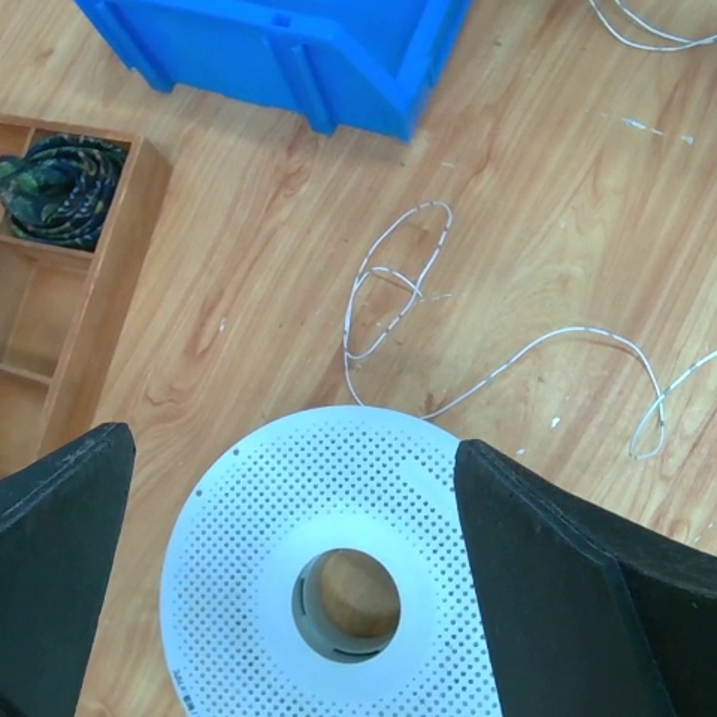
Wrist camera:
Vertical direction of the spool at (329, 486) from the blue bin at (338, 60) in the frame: down
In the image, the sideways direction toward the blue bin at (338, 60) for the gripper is right.
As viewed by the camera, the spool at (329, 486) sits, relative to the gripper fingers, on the right.
